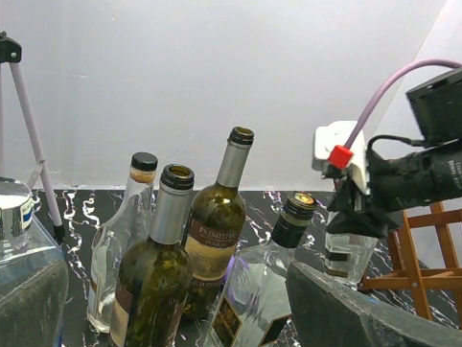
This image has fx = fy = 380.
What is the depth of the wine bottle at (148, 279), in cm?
37.5
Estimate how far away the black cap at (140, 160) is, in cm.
40.9
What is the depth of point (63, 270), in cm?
14.7
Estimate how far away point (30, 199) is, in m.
0.212
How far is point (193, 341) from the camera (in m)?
0.540
